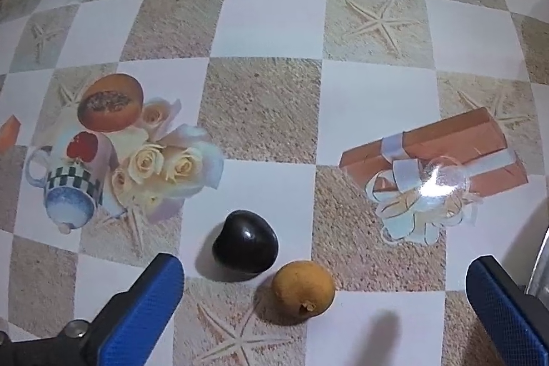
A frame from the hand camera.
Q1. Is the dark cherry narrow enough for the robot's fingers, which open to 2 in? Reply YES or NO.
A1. YES

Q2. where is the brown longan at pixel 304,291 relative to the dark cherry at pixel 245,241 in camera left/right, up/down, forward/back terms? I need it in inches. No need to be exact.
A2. 1 in right; 1 in down; 0 in back

